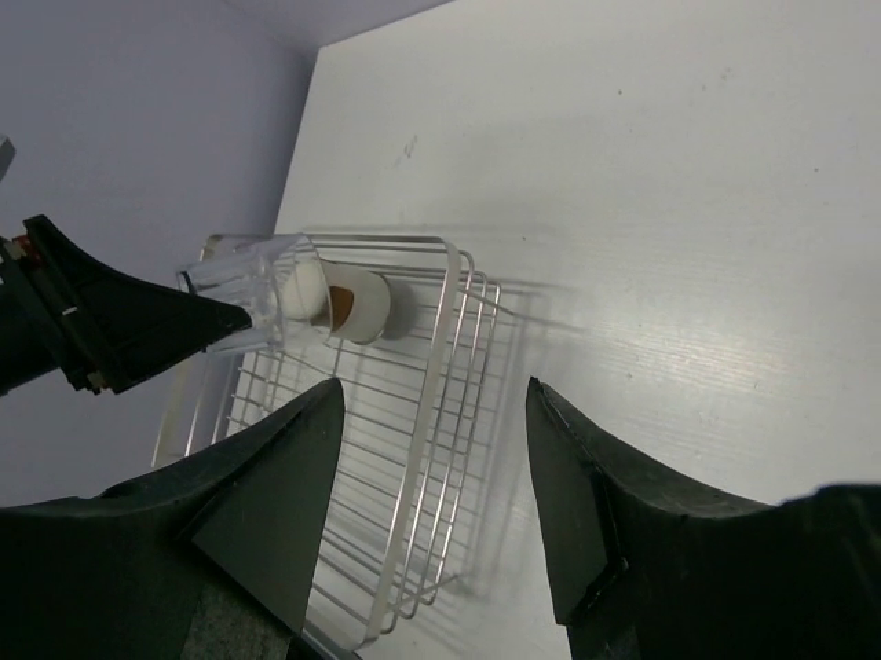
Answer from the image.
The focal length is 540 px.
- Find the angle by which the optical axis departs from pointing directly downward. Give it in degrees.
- 42 deg
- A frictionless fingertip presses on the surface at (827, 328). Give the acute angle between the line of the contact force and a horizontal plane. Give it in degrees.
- 90 deg
